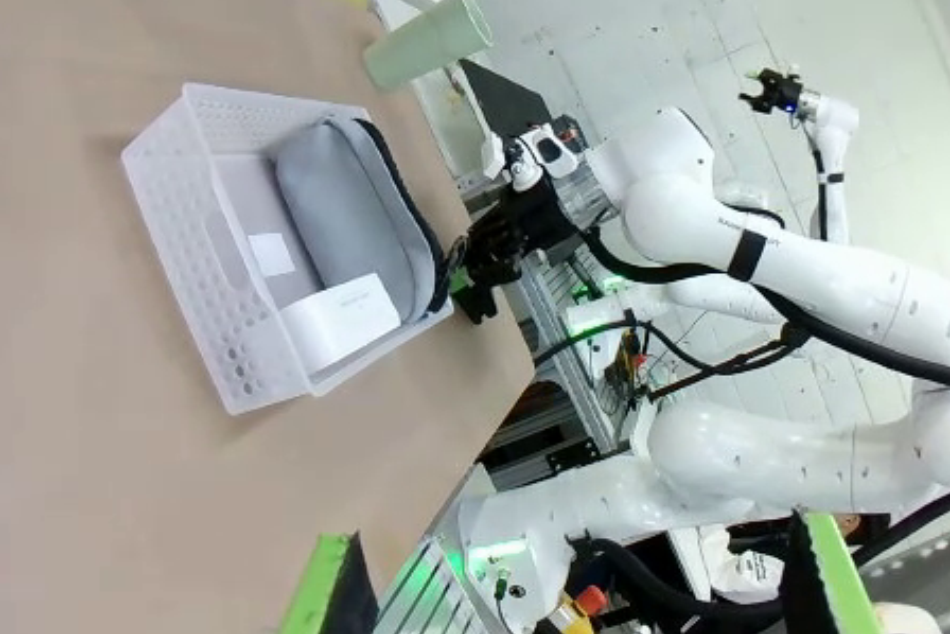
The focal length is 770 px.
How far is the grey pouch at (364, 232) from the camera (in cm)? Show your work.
Actual size ≈ 18.8 cm
Opposite edges: (309, 127), (411, 320)
Size in the image = √((411 - 309)² + (320 - 127)²) = 218 px
Depth = focal length · actual size / size in the image = 770 · 18.8 / 218 = 66.4 cm
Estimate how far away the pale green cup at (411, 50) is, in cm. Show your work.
Actual size ≈ 16.6 cm
Opposite edges: (370, 71), (482, 15)
Size in the image = √((482 - 370)² + (71 - 15)²) = 125 px
Depth = focal length · actual size / size in the image = 770 · 16.6 / 125 = 102.3 cm
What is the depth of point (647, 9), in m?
3.253
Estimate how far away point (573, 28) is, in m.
3.342
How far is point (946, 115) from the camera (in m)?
3.018
